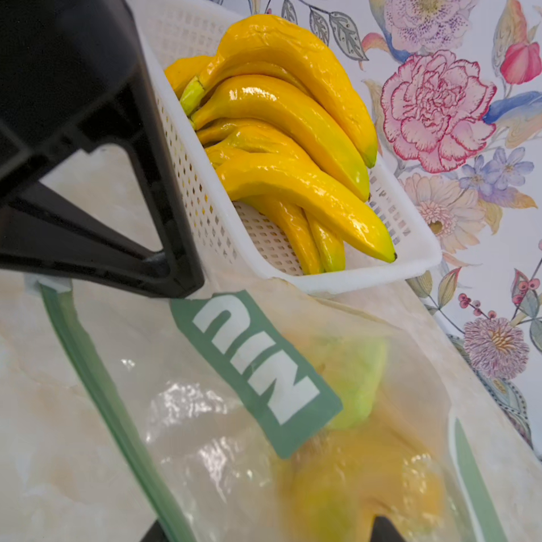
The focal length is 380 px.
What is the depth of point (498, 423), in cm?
49.8
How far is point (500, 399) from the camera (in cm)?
55.8
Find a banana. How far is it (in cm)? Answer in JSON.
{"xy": [262, 98], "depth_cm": 38.0}
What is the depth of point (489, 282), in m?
0.518
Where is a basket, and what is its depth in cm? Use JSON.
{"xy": [183, 26], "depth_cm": 40.3}
